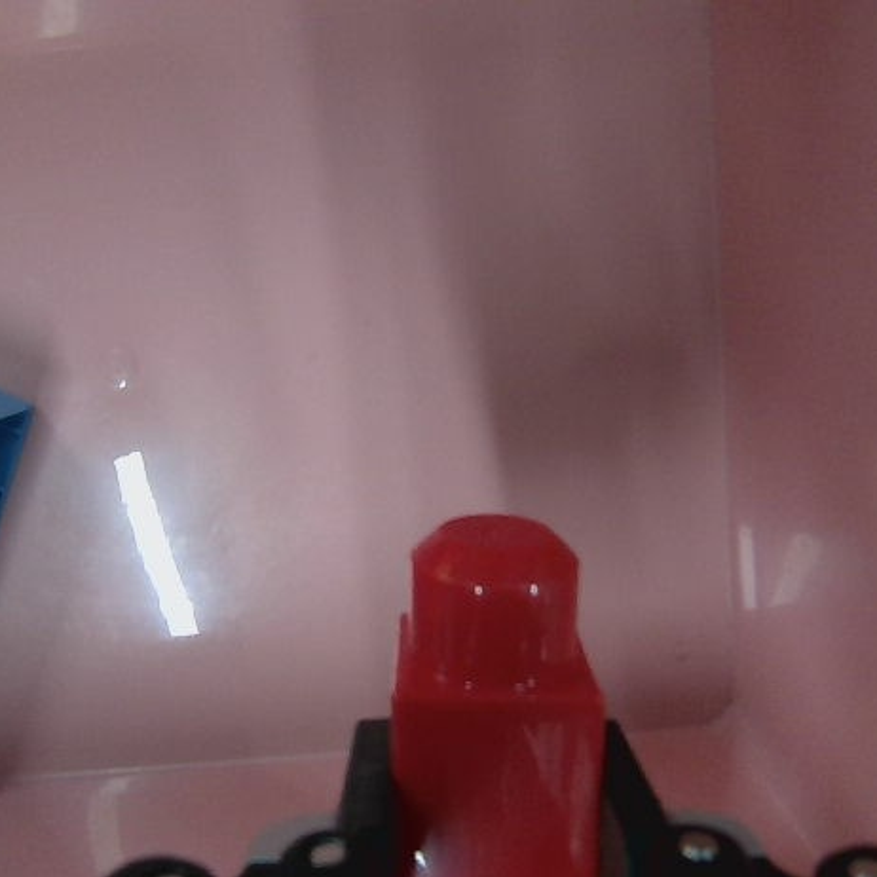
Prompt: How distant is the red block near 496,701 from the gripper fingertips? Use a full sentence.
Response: The gap between the jaw tips and the red block near 496,701 is about 0.038 meters.

